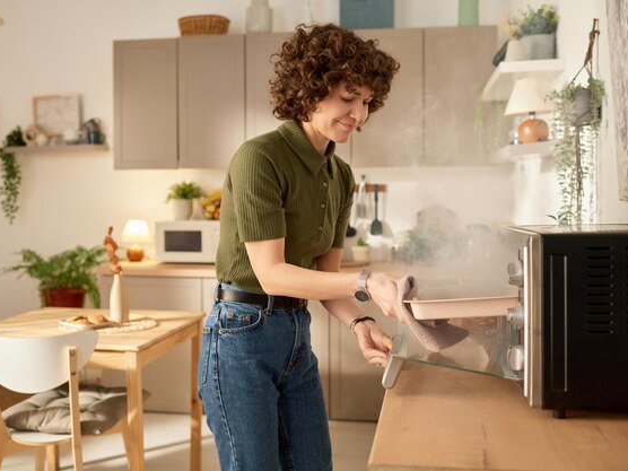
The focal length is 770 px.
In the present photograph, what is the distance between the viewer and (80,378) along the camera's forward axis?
4.68 metres

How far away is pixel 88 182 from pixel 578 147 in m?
3.49

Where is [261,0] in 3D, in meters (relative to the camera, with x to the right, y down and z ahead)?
(-0.31, -1.37, 4.46)

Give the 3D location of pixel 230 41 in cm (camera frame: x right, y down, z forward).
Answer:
(-47, -110, 434)

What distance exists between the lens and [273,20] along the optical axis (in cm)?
461

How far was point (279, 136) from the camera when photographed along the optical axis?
5.67 feet

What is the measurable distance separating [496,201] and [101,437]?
248cm

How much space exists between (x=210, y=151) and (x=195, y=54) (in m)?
0.56

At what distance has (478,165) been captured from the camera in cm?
442

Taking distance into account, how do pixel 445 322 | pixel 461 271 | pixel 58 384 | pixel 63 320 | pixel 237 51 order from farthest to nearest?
pixel 237 51
pixel 63 320
pixel 58 384
pixel 461 271
pixel 445 322

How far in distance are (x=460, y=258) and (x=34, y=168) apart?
3.33m

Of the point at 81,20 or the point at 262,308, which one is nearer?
the point at 262,308

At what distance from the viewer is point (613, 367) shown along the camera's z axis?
4.02 feet

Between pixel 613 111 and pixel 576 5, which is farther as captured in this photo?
pixel 576 5

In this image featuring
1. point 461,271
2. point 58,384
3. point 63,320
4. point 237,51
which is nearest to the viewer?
point 461,271

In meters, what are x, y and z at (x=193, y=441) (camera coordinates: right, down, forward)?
(-0.50, 0.85, 3.18)

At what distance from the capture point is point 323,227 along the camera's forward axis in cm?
181

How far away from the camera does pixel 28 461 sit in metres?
3.42

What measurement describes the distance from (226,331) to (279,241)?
26 cm

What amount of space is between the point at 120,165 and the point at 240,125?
0.76m

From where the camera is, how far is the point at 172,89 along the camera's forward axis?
173 inches

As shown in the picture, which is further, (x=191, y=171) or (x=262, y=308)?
(x=191, y=171)

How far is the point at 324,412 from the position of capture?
74.5 inches
